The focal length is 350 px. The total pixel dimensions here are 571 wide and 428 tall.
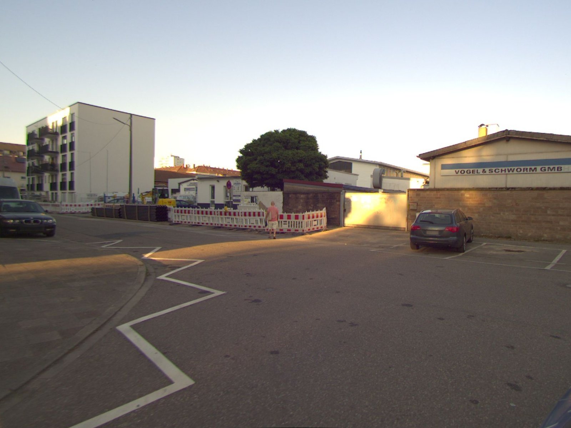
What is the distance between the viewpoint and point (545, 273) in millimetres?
7818

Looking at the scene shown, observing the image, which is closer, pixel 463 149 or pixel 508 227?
pixel 508 227

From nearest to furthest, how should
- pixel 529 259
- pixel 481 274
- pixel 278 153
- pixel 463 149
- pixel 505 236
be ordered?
pixel 481 274 < pixel 529 259 < pixel 505 236 < pixel 463 149 < pixel 278 153

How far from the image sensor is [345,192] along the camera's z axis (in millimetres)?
21415

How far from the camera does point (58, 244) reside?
38.2ft

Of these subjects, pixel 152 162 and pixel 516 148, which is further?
pixel 152 162

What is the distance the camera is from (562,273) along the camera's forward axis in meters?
7.85

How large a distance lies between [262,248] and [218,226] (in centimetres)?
1063

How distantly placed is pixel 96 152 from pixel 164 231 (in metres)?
45.9

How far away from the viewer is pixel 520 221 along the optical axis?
15.4 m

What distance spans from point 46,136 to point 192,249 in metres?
62.7

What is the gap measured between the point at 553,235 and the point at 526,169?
9.82ft

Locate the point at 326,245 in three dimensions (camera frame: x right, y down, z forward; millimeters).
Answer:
(1503, 1120, 12914)

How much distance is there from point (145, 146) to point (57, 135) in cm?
1376

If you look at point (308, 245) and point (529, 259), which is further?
point (308, 245)

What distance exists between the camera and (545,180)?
15102 mm

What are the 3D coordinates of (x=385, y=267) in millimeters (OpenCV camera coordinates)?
(2368, 1217, 8298)

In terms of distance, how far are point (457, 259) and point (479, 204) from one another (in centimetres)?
792

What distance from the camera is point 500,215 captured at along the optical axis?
52.2 ft

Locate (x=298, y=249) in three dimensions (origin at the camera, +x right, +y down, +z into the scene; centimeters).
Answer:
(42, 111, 1144)

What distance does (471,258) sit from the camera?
1025 centimetres

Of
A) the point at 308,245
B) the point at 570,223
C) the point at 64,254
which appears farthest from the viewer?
the point at 570,223

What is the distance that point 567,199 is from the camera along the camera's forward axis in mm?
14326
